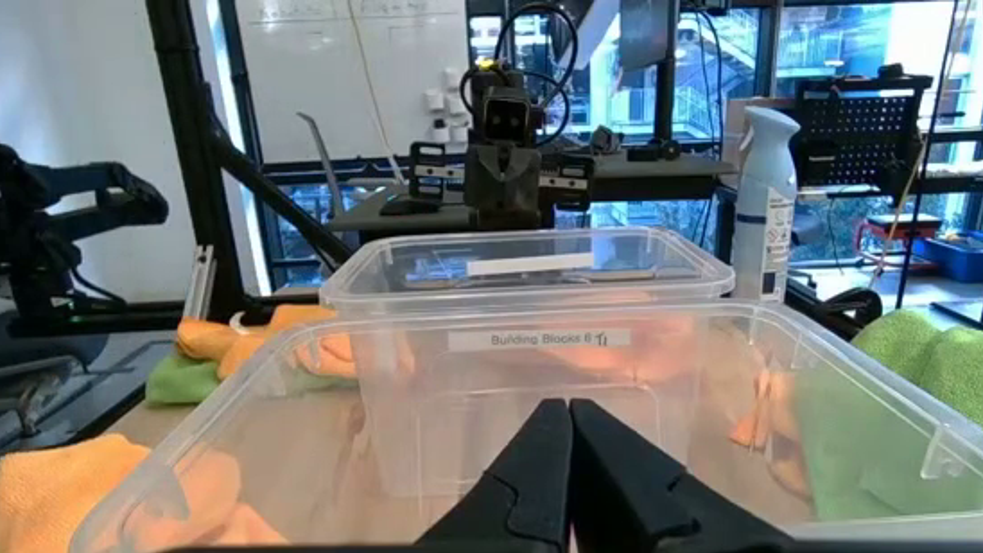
To centre the bright green microfiber towel seen at 967,365 in the shot, which way should the camera pan, left or right? right
Which side of centre, left or right, is the only one the part of the orange towel seen at 47,485 is absent from? right
